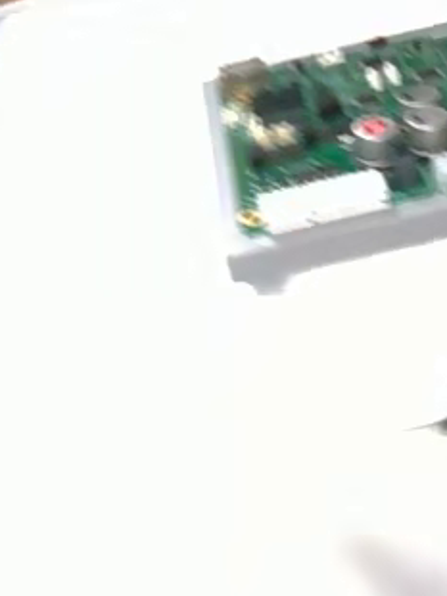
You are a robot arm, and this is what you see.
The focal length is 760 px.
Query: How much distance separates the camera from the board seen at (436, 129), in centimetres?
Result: about 33.0 cm
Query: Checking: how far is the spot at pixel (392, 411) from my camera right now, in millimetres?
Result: about 418 mm
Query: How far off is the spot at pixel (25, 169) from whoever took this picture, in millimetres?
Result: about 712 mm
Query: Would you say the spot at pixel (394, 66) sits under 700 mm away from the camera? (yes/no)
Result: yes
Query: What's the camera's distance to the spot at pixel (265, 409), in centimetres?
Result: about 44.0 cm
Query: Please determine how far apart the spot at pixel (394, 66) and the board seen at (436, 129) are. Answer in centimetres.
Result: about 8.9 cm
